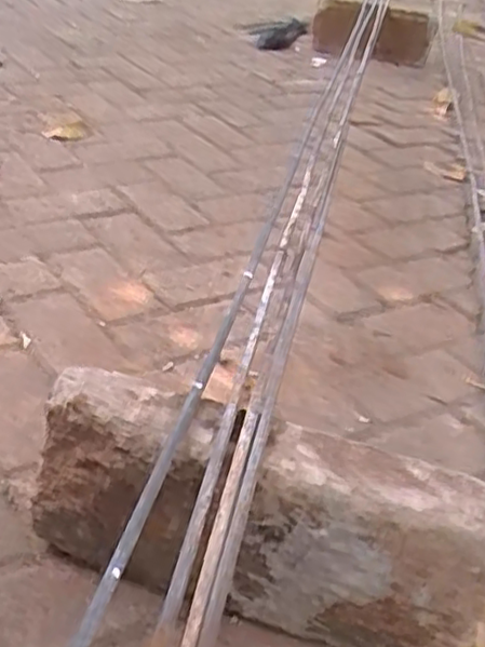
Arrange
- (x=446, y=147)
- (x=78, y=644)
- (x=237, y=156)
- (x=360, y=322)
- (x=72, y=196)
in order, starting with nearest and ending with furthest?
(x=78, y=644) < (x=360, y=322) < (x=72, y=196) < (x=237, y=156) < (x=446, y=147)

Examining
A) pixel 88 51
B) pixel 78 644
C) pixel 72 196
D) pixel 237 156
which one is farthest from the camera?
pixel 88 51

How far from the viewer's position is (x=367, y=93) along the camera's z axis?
1983 mm

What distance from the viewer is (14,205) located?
3.923 ft

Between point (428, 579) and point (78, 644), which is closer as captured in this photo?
point (78, 644)

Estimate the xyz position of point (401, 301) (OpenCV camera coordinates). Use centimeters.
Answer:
(24.2, -3.3, 111.8)

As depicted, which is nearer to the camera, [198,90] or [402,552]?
[402,552]

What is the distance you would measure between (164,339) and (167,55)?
1.243 metres

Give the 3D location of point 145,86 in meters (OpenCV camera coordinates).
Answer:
(-0.237, -0.575, 1.749)

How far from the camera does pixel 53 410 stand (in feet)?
1.908

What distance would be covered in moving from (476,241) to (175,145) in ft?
2.056

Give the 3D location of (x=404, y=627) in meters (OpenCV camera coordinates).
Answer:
(0.129, 0.243, 0.581)

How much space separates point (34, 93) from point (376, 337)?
102.1 centimetres

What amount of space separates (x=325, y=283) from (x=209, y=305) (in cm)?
21.1

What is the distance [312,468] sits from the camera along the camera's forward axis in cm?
56.3

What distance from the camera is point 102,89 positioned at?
169.8 cm

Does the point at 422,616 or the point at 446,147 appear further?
the point at 446,147

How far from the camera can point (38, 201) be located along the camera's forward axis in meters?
1.213

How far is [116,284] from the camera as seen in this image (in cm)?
104.7

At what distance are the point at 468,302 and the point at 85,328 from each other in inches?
23.34

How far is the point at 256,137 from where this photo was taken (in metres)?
1.618

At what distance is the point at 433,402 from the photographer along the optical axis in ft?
2.997

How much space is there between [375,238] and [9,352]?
2.265 ft
